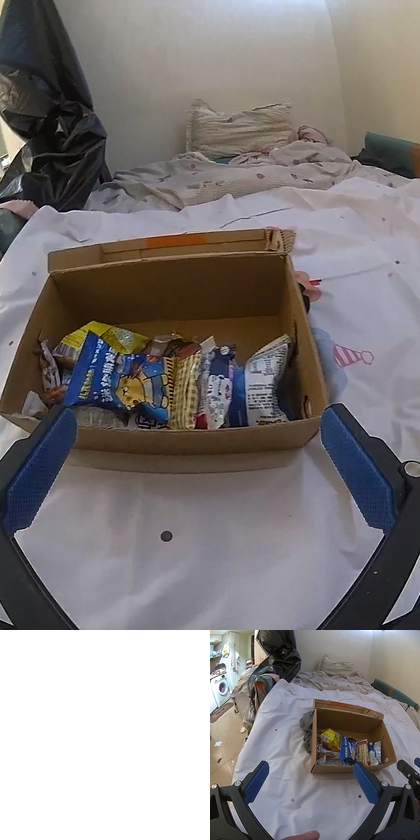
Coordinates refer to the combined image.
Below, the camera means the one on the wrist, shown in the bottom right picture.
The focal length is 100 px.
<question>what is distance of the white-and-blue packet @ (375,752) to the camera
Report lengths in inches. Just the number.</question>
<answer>11.6</answer>
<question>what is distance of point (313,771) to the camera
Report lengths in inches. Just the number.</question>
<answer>10.4</answer>
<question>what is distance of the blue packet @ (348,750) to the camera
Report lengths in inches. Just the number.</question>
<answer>10.1</answer>
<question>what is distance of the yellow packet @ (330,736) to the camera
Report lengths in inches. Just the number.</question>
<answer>12.0</answer>
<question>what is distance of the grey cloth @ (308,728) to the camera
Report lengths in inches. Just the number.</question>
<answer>15.4</answer>
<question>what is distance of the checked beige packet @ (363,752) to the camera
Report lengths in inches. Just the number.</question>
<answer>11.7</answer>
